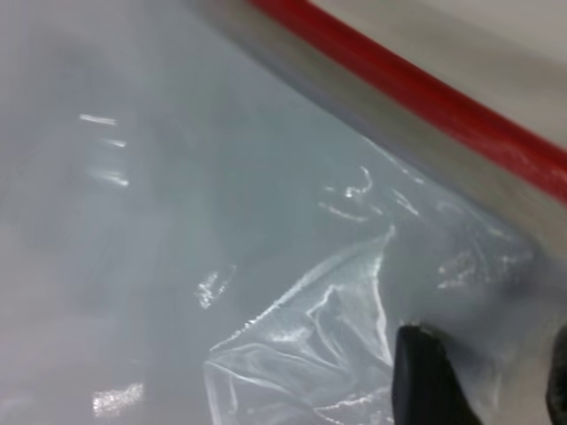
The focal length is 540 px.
Query: Please compute the straight-line distance between the surface at (71, 361) and the surface at (493, 34).
A: 113 mm
B: 44 mm
C: 181 mm
D: 70 mm
Result: C
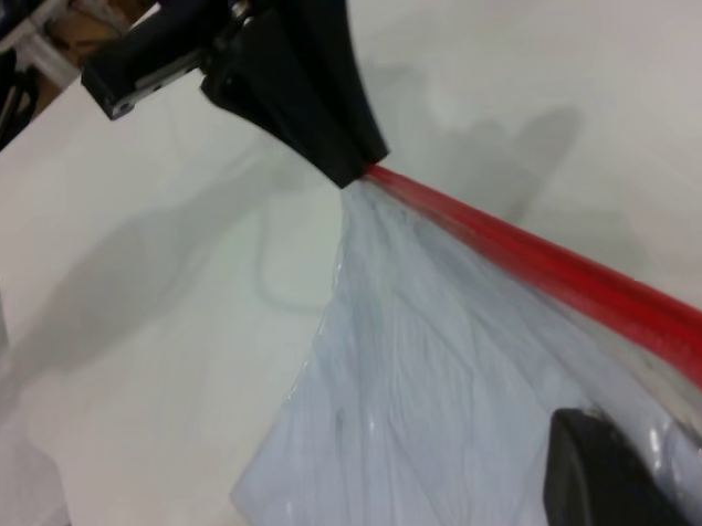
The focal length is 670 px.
Query: Please compute the straight-line distance between the surface at (248, 511) and the surface at (621, 63).
A: 180 mm
B: 354 mm
C: 699 mm
Result: B
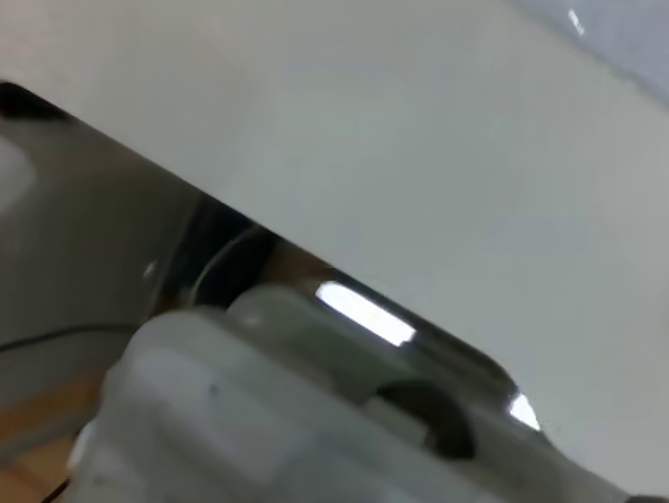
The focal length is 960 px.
Query: Please compute the straight-line distance between the surface at (517, 284) and the surface at (91, 203).
A: 974 mm
B: 538 mm
Result: B
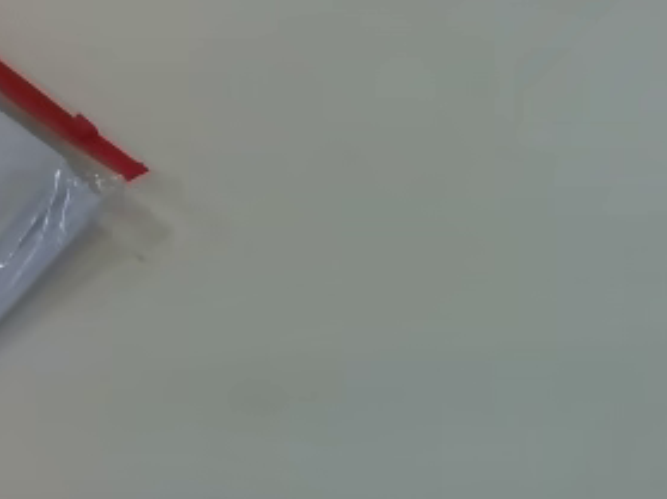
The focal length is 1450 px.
Query: Please compute the straight-line distance between the surface at (383, 333) and the surface at (118, 311).
A: 25 mm
B: 51 mm
C: 12 mm
D: 105 mm
Result: D
